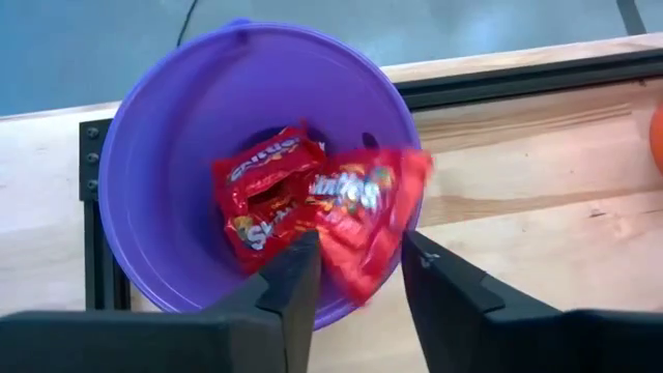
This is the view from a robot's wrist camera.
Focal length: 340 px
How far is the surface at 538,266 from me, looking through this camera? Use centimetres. From the lens, the surface at 538,266 is about 26.0 cm away.
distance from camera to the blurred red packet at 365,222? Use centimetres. The distance between the lens and the blurred red packet at 365,222 is 14.9 cm.
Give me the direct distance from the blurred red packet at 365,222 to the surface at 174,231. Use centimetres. From the blurred red packet at 365,222 to the surface at 174,231 it is 10.9 cm.
